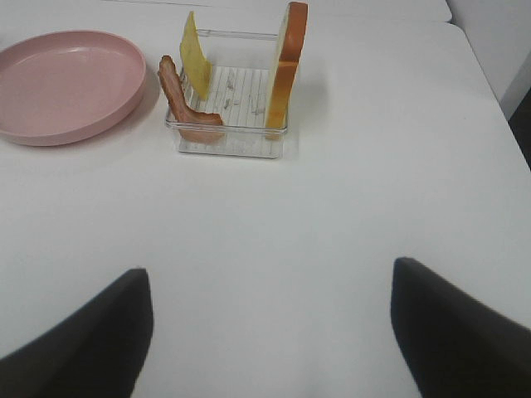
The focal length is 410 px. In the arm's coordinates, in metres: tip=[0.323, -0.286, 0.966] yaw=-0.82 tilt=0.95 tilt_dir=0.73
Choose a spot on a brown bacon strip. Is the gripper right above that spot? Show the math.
Brown bacon strip: pixel (170, 82)
Spot straight below the gripper: (248, 397)
Error right in the image ≈ -0.089 m
Error up in the image ≈ 0.293 m
Image right, in the arm's axes = (cos(yaw), sin(yaw)) = (cos(-0.82), sin(-0.82)) = (0.682, -0.731)
Image up, in the arm's axes = (-sin(yaw), cos(yaw)) = (0.731, 0.682)
Move = error right × image right + error up × image up = -0.089 × (0.682, -0.731) + 0.293 × (0.731, 0.682) = (0.153, 0.265) m
Goal = tip + move = (0.323, -0.286) + (0.153, 0.265) = (0.476, -0.021) m
Distance to move = √(0.153² + 0.265²) = 0.306 m
Lined up (within 0.02 m)? 0.306 ≥ 0.02, so no
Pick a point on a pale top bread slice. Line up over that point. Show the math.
Pale top bread slice: pixel (290, 41)
Spot straight below the gripper: (248, 397)
Error right in the image ≈ 0.034 m
Error up in the image ≈ 0.302 m
Image right, in the arm's axes = (cos(yaw), sin(yaw)) = (cos(-0.82), sin(-0.82)) = (0.682, -0.731)
Image up, in the arm's axes = (-sin(yaw), cos(yaw)) = (0.731, 0.682)
Move = error right × image right + error up × image up = 0.034 × (0.682, -0.731) + 0.302 × (0.731, 0.682) = (0.244, 0.181) m
Goal = tip + move = (0.323, -0.286) + (0.244, 0.181) = (0.567, -0.105) m
Distance to move = √(0.244² + 0.181²) = 0.304 m
Already lined up (within 0.02 m)? 0.304 ≥ 0.02, so no
